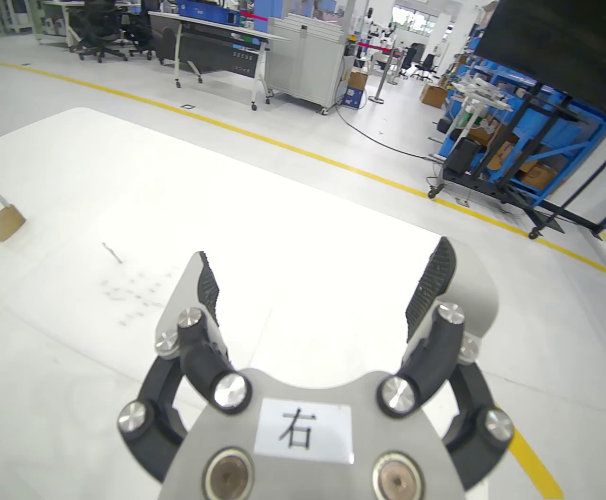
(1) What's the distance from my viewpoint to the spot at (276, 53)? In cm, please.
Solution: 258 cm
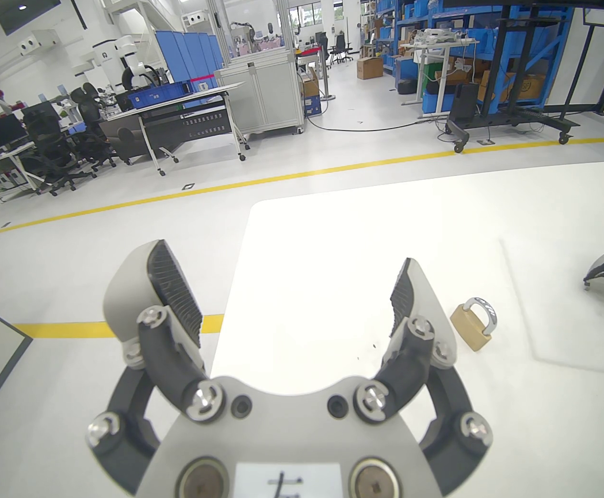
(2) What's the distance from my viewpoint to the padlock @ (471, 326)? In cm, please.
Solution: 25 cm
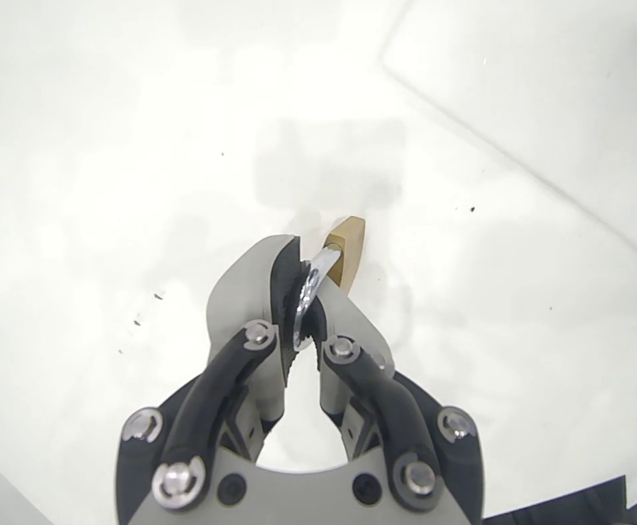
(3) What's the distance from my viewpoint to the spot at (355, 161)? In cm, please.
Solution: 15 cm
